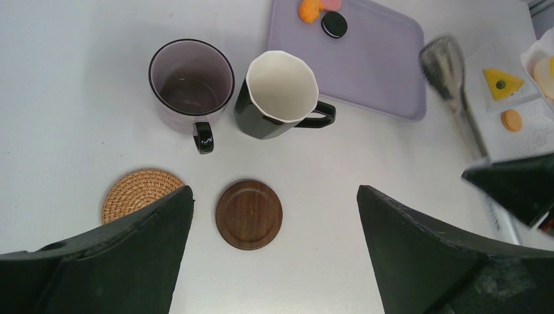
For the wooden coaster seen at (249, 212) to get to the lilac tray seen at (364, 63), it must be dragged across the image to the right.
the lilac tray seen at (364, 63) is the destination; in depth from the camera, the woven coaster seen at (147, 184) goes farther
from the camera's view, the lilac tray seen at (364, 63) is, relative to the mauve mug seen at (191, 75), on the right.
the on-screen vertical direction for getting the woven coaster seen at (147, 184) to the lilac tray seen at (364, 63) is up
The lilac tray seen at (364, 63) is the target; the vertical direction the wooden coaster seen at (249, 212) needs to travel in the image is up.
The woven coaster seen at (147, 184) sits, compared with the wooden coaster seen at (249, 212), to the left in the photo.
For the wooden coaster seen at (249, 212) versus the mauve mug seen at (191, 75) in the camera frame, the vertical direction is down.
